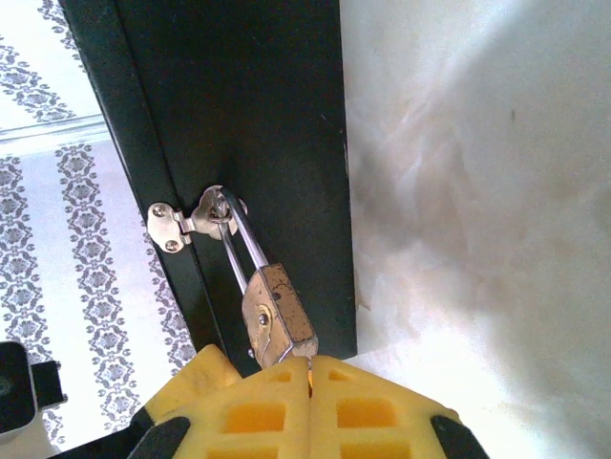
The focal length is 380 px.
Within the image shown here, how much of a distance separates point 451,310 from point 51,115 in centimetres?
83.3

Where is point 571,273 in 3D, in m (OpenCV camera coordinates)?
(0.044, 0.007, 0.062)

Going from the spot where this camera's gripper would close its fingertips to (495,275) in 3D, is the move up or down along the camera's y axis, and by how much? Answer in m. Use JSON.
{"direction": "up", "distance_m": 0.026}

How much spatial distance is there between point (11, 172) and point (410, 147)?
0.882 meters

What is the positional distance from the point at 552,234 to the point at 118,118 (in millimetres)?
131

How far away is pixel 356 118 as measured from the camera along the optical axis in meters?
0.138

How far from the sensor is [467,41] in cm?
7.3

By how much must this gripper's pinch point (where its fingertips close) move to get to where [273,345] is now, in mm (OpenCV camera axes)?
(-10, -4, 12)

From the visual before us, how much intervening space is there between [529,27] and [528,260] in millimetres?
40

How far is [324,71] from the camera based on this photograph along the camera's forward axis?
14.0cm

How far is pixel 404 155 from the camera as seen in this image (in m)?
0.109

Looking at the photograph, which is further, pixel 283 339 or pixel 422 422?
pixel 283 339

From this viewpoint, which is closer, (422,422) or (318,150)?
(422,422)

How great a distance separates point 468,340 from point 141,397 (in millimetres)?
749

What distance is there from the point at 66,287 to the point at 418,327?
77.2cm

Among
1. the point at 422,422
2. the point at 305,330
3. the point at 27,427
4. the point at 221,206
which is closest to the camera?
the point at 422,422

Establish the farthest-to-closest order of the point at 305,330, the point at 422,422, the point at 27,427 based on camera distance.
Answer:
1. the point at 27,427
2. the point at 305,330
3. the point at 422,422

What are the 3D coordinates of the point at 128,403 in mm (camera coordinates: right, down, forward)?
(-330, 315, 693)

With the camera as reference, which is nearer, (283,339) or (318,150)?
(283,339)

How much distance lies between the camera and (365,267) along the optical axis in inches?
6.72

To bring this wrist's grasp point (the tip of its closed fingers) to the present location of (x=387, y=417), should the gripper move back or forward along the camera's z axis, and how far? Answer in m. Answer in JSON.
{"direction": "back", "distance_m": 0.023}

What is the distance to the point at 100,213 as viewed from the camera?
747 mm

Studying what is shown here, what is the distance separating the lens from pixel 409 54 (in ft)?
0.309

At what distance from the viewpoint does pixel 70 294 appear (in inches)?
28.08

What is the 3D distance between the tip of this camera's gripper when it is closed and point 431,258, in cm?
4.8

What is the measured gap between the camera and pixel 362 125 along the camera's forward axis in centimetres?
13.5

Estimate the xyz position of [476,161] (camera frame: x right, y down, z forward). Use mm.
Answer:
(36, -15, 79)
